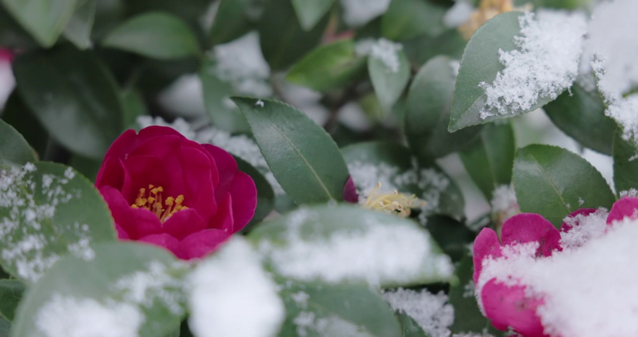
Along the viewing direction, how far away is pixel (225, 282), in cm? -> 19.6 centimetres.
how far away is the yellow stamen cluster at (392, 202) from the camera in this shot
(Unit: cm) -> 25.7 centimetres.
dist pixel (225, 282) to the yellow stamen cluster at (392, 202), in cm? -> 7.9 centimetres.
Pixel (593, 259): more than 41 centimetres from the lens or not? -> No.
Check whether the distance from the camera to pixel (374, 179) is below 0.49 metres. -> Yes.
